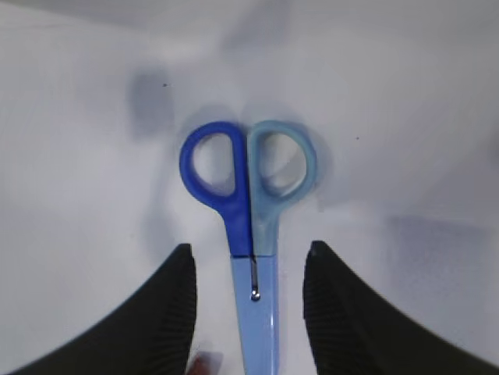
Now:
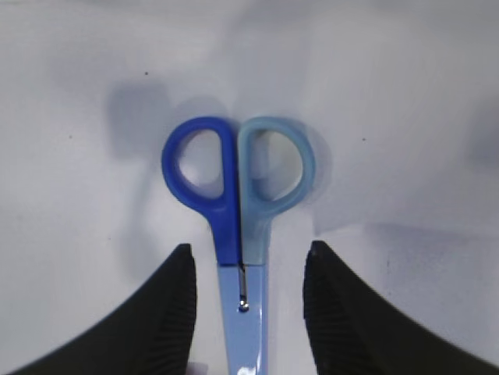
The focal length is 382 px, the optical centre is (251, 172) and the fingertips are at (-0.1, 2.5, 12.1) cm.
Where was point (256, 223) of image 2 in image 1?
[265, 218]
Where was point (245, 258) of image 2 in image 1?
[256, 250]
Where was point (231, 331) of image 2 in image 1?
[245, 320]
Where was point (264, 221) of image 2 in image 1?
[273, 216]
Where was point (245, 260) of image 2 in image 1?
[256, 252]
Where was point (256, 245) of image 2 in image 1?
[266, 238]
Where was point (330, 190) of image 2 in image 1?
[332, 184]
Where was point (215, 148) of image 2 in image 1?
[227, 149]
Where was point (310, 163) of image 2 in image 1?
[313, 163]
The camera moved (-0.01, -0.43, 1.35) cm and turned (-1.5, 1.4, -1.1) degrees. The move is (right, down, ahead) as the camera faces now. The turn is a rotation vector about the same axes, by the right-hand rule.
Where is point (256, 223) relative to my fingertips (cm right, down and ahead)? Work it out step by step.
Match in image 1: (265, 218)
Lens distortion: small
Without the rotation = (265, 218) rotated by (1.5, -1.4, 1.1) degrees = (255, 208)
Shift in y = 208 - 223 = -15 px
Pixels from centre = 208 - 172 = 36 px
Depth = (focal length × move down - pixels from centre × move ahead) / shift = (382 × (-0.43) - 36 × 1.35) / (-15) = (-164.26 - 48.6) / (-15) = -212.86 / (-15) = 14.2 cm
Right of the camera = (x - centre x) × depth / focal length = (256 - 251) × 14.2 / 382 = 0.2 cm
Down from the camera = (y - centre y) × depth / focal length = (223 - 172) × 14.2 / 382 = 1.9 cm
From the fingertips = (right, down, depth) - fingertips = (0.2, 1.9, 14.2) - (-0.1, 2.5, 12.1) = (0.3, -0.6, 2.1) cm
Between the fingers? no
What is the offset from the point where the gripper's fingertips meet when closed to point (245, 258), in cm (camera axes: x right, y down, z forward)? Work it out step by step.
Match in image 1: (256, 250)
Lens distortion: small
Without the rotation = (256, 250) rotated by (1.5, -1.4, 1.1) degrees = (245, 240)
Shift in y = 240 - 258 = -18 px
Pixels from centre = 240 - 172 = 68 px
Depth = (focal length × move down - pixels from centre × move ahead) / shift = (382 × (-0.43) - 68 × 1.35) / (-18) = (-164.26 - 91.8) / (-18) = -256.06 / (-18) = 14.2 cm
Right of the camera = (x - centre x) × depth / focal length = (245 - 251) × 14.2 / 382 = -0.2 cm
Down from the camera = (y - centre y) × depth / focal length = (258 - 172) × 14.2 / 382 = 3.2 cm
From the fingertips = (right, down, depth) - fingertips = (-0.2, 3.2, 14.2) - (-0.1, 2.5, 12.1) = (-0.1, 0.7, 2.1) cm
Between the fingers? no
